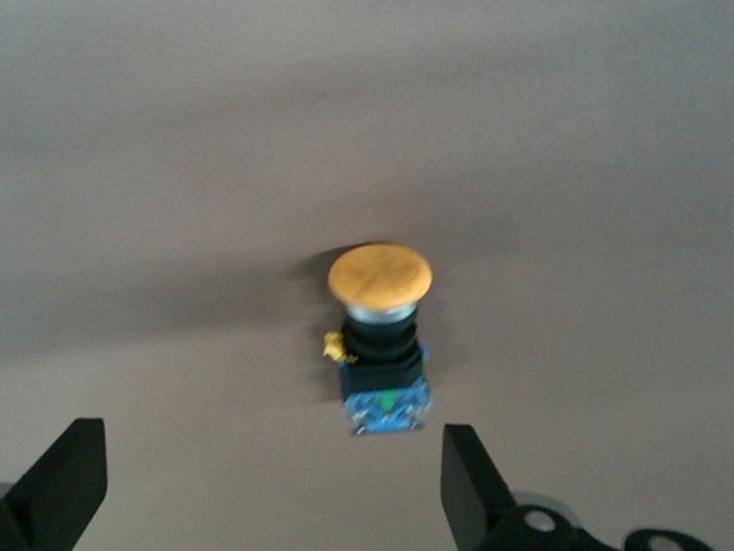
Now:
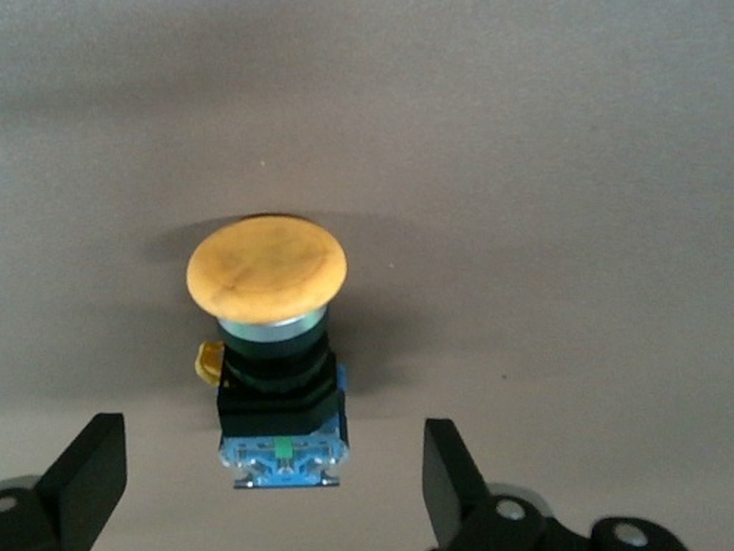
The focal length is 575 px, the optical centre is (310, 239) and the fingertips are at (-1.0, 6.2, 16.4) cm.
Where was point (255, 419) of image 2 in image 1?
[369, 379]
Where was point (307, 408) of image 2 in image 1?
[404, 371]
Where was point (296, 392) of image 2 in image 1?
[397, 359]
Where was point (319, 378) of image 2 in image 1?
[411, 351]
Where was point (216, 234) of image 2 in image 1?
[344, 256]
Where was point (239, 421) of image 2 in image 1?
[358, 382]
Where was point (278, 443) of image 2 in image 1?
[384, 397]
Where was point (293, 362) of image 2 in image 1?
[396, 338]
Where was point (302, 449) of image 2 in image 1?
[399, 401]
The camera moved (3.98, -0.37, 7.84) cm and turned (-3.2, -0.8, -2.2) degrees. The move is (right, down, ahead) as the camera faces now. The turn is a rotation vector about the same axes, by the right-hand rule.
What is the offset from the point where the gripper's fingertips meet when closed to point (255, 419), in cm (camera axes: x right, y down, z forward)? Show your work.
Match in image 1: (369, 379)
Lens distortion: small
Corrected for the turn = (369, 379) rotated by (3.2, 0.8, 2.2) degrees = (372, 348)
Parallax in x = 372 - 255 = 117 px
Pixels from centre = 372 - 310 = 62 px
Depth = (focal length * move right - pixels from centre * move ahead) / parallax = (575 * 3.98 - 62 * 7.84) / 117 = (2288.5 - 486.08) / 117 = 1802.42 / 117 = 15.4 cm
Right of the camera = (x - centre x) * depth / focal length = (255 - 310) * 15.4 / 575 = -1.5 cm
Down from the camera = (y - centre y) * depth / focal length = (419 - 239) * 15.4 / 575 = 4.8 cm
Offset = (right, down, depth) - fingertips = (-1.5, 4.8, 15.4) - (-1.0, 6.2, 16.4) = (-0.5, -1.4, -1.0) cm
If I closed now, would that point be between the fingertips? maybe
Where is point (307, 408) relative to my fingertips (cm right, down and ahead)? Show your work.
Match in image 1: (404, 371)
Lens distortion: small
Corrected for the turn = (404, 371) rotated by (3.2, 0.8, 2.2) degrees = (407, 341)
Parallax in x = 407 - 307 = 100 px
Pixels from centre = 407 - 310 = 97 px
Depth = (focal length * move right - pixels from centre * move ahead) / parallax = (575 * 3.98 - 97 * 7.84) / 100 = (2288.5 - 760.48) / 100 = 1528.02 / 100 = 15.3 cm
Right of the camera = (x - centre x) * depth / focal length = (307 - 310) * 15.3 / 575 = -0.1 cm
Down from the camera = (y - centre y) * depth / focal length = (408 - 239) * 15.3 / 575 = 4.5 cm
Offset = (right, down, depth) - fingertips = (-0.1, 4.5, 15.3) - (-1.0, 6.2, 16.4) = (0.9, -1.7, -1.1) cm
If I closed now, would that point be between the fingertips? maybe
